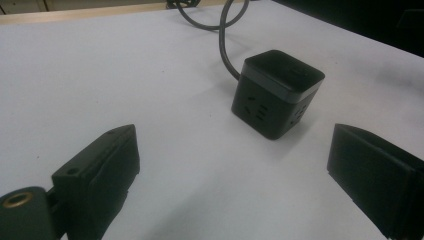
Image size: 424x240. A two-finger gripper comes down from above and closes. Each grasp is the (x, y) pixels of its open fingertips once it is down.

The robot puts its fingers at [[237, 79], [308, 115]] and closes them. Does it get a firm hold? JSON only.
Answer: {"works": true}

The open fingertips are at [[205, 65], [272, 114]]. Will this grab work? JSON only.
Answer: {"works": false, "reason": "finger_hits_object"}

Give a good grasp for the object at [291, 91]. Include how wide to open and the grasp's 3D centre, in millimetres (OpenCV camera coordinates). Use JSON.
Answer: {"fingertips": [[229, 85], [317, 106]], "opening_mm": 88, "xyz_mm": [61, -23, 210]}

